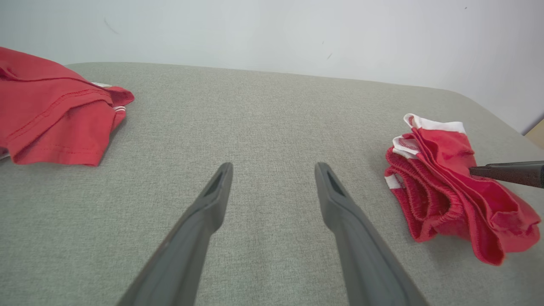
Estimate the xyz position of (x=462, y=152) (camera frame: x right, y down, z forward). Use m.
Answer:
(0.232, 0.006, 0.244)

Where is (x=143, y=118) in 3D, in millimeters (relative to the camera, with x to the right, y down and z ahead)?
(-161, -37, 262)

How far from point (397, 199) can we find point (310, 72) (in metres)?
0.484

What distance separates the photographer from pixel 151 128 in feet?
0.822

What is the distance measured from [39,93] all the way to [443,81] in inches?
39.71

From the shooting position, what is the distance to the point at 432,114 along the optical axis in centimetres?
39.9

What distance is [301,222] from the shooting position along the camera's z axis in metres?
0.202

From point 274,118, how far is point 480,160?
1.094 feet

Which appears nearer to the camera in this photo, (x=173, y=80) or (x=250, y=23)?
(x=173, y=80)

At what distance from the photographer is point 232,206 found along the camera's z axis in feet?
0.655

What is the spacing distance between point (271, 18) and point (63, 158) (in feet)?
1.648

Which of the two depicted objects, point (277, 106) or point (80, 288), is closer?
point (80, 288)

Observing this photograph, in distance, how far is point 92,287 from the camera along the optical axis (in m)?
0.145

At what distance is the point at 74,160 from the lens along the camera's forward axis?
0.197 metres

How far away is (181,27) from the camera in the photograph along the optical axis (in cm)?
49.6

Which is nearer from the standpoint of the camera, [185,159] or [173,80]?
[185,159]

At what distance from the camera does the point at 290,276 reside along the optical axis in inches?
6.86

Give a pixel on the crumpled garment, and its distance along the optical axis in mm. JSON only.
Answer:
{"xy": [46, 115], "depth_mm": 186}
